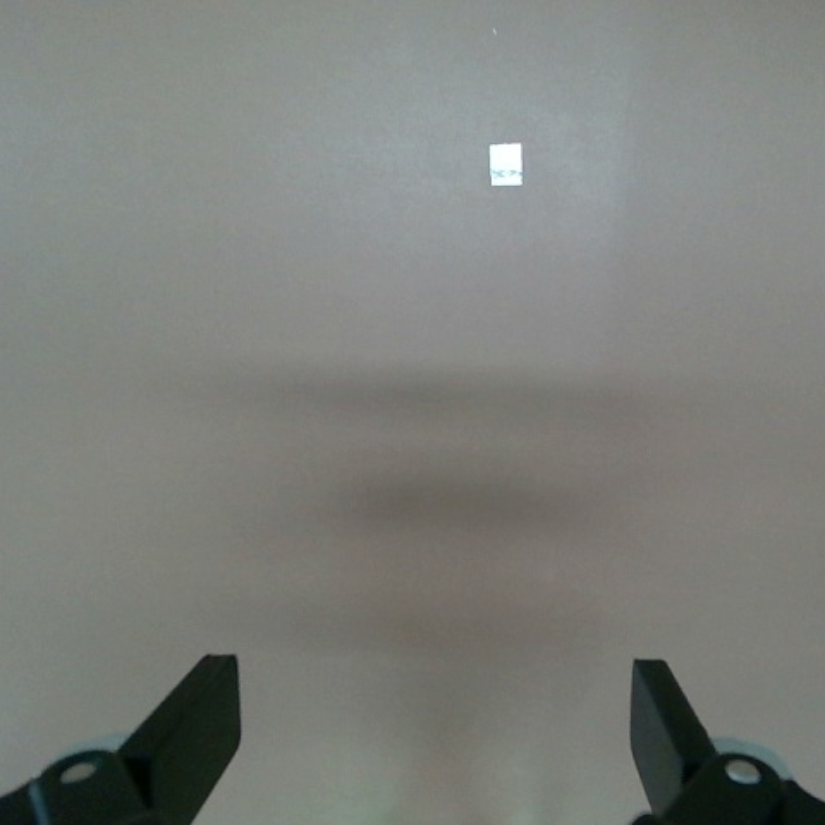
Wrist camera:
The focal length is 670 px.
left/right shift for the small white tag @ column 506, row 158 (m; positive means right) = 0.030
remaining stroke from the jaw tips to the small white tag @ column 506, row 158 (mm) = 369
